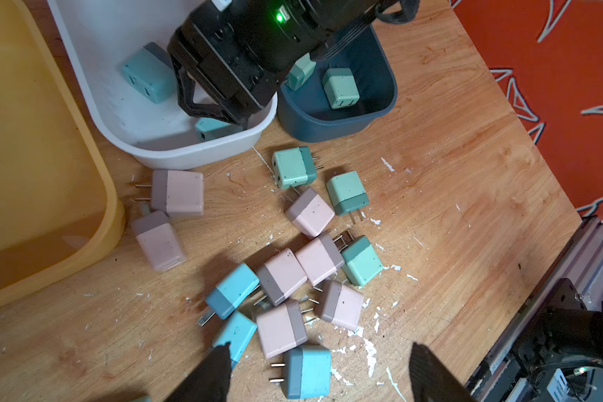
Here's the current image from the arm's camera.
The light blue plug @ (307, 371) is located 7.0 in from the end effector's fingertips.
